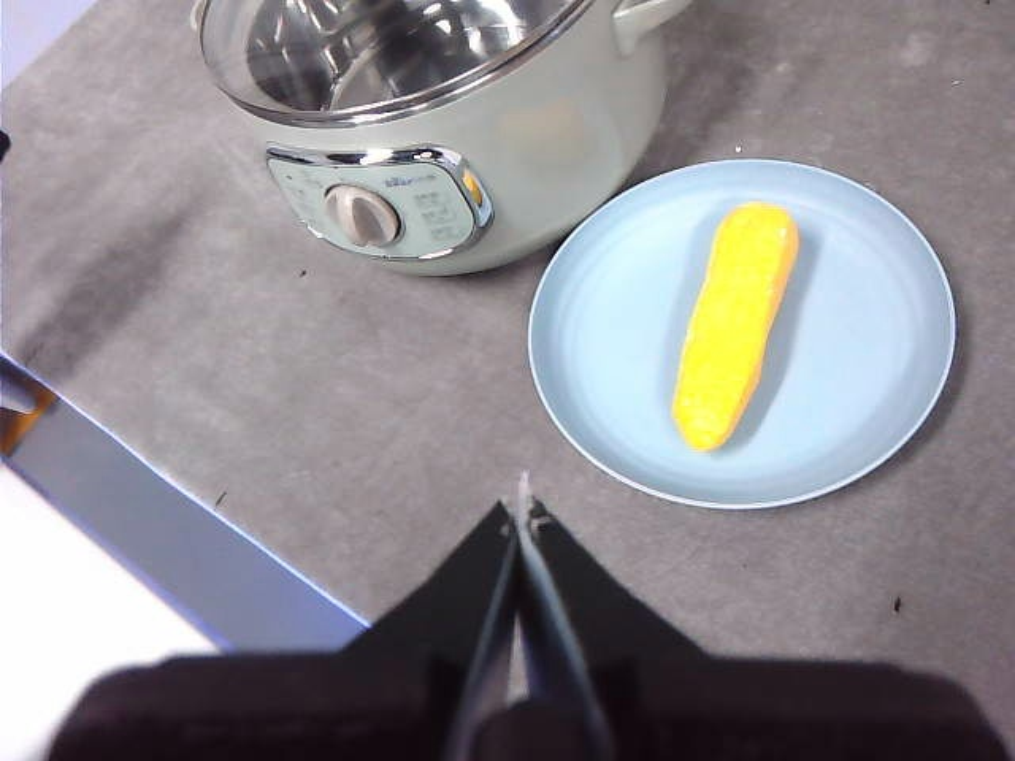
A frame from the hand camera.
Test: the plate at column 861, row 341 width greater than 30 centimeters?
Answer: no
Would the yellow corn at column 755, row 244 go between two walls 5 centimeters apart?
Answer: yes
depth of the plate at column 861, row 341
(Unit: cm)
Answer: Maybe 35.0 centimeters.
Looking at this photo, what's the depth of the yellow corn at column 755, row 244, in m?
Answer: 0.350 meters, roughly.
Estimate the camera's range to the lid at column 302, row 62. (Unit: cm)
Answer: Looks like 43.2 centimeters.
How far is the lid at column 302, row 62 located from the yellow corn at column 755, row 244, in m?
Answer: 0.288 meters
